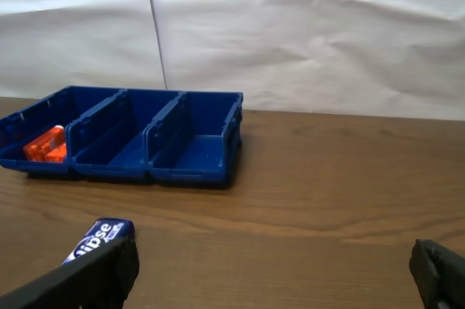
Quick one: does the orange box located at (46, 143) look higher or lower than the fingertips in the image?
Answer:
higher
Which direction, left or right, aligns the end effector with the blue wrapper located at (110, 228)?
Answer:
left
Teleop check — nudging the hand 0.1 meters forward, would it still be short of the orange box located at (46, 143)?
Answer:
yes
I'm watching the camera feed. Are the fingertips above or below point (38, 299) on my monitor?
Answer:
above
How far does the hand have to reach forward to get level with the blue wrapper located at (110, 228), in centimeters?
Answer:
14.4 centimeters
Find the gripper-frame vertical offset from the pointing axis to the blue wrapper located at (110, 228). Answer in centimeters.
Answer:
down by 13.4 centimeters
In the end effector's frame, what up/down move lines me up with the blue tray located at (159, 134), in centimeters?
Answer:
down by 8.8 centimeters
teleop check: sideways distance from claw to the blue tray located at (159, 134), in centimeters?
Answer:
left by 15.7 centimeters
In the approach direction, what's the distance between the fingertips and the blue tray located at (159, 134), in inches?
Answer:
10.5 inches
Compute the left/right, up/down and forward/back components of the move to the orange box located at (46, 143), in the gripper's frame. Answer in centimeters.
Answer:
left by 32.3 centimeters, down by 10.8 centimeters, forward by 27.8 centimeters
